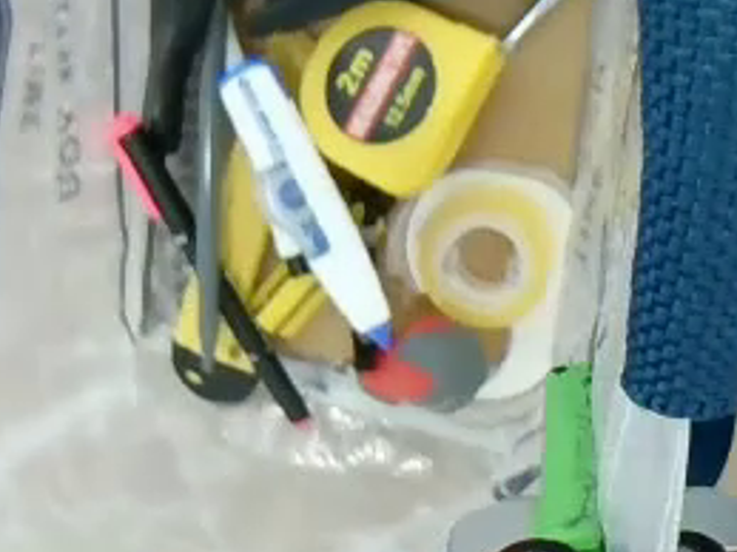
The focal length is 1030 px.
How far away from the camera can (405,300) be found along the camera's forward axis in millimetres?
351

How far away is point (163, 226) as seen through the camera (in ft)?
1.24

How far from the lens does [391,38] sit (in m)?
0.32

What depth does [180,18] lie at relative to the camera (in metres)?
0.34

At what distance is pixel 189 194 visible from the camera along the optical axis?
0.36 meters

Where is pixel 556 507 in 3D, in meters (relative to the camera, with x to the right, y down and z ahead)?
(0.021, 0.027, 0.117)

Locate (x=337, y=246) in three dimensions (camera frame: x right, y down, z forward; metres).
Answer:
(-0.010, -0.010, 0.335)

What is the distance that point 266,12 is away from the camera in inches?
13.13

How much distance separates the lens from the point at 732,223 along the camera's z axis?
82 mm

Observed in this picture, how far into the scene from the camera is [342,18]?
1.072 ft

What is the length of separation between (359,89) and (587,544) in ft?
0.76

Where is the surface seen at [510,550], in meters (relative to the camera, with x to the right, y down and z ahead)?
(0.015, 0.030, 0.111)

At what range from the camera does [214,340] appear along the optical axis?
37.2 cm
